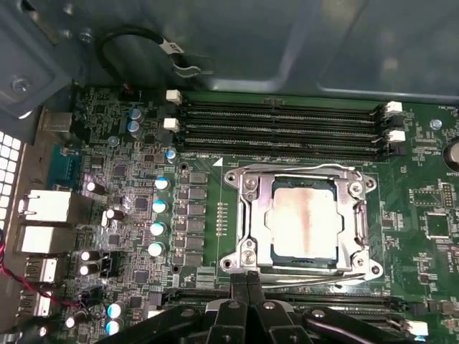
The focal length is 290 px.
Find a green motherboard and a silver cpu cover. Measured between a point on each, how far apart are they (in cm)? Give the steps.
Green motherboard: pixel (412, 206), depth ≈ 19.0 cm
Silver cpu cover: pixel (303, 228), depth ≈ 17.7 cm
Offset across the image ≈ 7.8 cm
Depth offset = 19.0 - 17.7 = 1.3 cm
Straight-line distance = √(offset across the image² + depth offset²) = √(7.8² + 1.3²) = 7.9 cm
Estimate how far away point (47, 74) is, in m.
0.14
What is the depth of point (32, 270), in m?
0.16
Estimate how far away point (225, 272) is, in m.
0.18
